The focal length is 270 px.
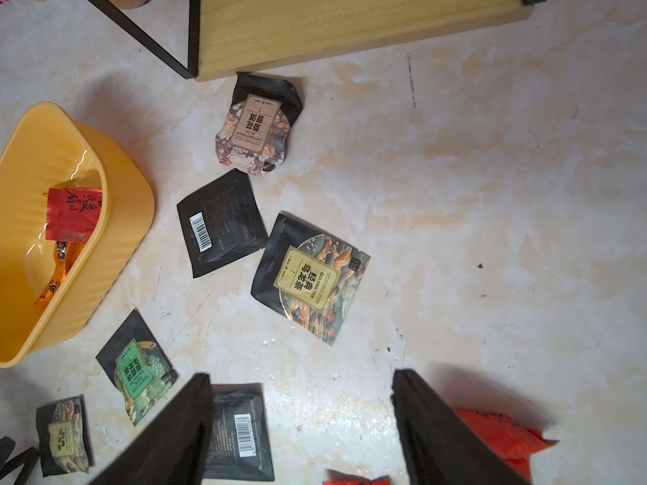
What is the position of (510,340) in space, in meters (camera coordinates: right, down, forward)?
(0.133, 0.065, 0.209)

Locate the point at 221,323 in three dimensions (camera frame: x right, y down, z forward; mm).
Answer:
(-103, 76, 266)

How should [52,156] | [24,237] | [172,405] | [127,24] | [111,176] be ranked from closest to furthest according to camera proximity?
[172,405] < [127,24] < [111,176] < [52,156] < [24,237]

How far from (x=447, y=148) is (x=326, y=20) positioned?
0.148m

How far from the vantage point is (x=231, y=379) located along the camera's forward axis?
10.33 inches

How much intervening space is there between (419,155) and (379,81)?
2.76 inches

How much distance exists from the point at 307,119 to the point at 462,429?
0.782ft

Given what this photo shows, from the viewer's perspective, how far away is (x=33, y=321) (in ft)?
1.000

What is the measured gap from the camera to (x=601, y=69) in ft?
0.664

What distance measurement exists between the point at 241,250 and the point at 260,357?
0.098m

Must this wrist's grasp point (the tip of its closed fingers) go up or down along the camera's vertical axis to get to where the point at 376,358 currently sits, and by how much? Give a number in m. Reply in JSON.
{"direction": "down", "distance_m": 0.040}

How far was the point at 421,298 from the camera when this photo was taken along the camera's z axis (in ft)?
0.734

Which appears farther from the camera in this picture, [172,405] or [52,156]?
[52,156]

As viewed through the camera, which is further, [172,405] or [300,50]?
[300,50]

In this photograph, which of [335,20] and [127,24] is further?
[335,20]

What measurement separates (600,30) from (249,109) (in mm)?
268

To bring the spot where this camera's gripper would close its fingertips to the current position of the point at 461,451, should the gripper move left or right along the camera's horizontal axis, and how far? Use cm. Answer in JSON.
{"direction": "right", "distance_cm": 3.9}

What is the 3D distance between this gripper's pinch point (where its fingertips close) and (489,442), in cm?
15.4

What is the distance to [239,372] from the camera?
0.855 ft

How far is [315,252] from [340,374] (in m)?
0.100

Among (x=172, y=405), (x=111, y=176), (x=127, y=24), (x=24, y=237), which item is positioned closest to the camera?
(x=172, y=405)

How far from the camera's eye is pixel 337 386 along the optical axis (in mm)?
237

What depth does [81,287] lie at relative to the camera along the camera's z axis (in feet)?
0.826

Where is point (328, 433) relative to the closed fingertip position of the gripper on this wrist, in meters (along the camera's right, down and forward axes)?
(0.011, 0.105, 0.142)

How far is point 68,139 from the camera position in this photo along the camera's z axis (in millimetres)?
283

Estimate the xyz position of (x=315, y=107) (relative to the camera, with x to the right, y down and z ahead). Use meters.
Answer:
(-0.008, -0.116, 0.249)

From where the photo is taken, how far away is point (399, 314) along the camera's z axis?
227mm
